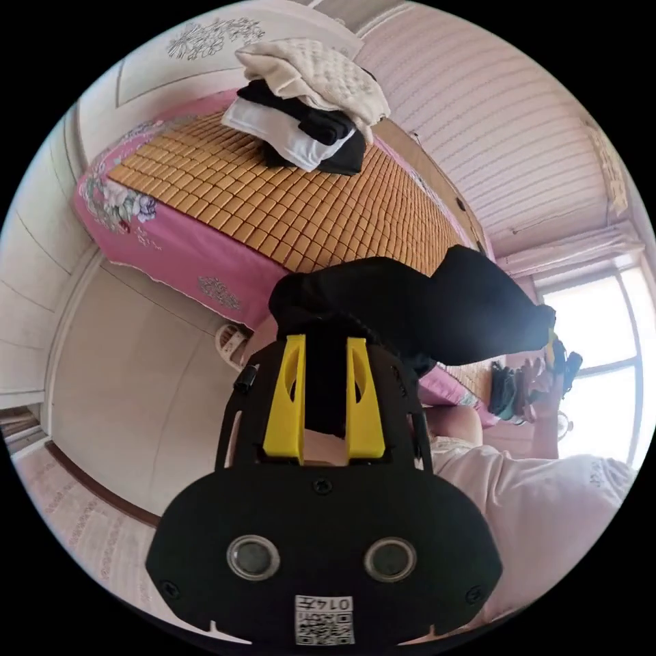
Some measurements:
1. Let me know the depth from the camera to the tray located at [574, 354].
no tray in view
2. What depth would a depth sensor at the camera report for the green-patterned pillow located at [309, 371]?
no green-patterned pillow in view
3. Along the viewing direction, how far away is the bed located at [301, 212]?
about 13.1in
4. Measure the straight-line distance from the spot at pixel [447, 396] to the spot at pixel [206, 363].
about 35.0in
